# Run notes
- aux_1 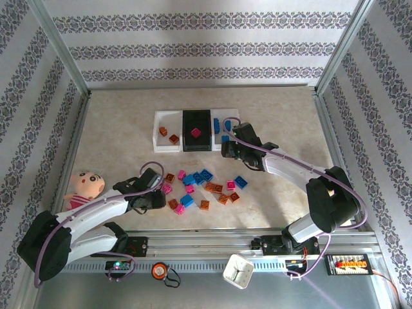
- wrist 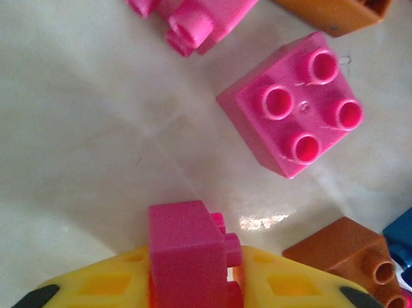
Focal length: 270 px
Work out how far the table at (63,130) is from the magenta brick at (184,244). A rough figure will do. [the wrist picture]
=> Around 5 centimetres.
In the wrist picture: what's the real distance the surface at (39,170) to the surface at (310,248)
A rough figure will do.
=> Around 10 centimetres.
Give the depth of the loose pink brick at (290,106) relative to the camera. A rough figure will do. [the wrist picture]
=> Around 7 centimetres.
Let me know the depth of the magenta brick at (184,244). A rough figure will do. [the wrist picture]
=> Around 7 centimetres.
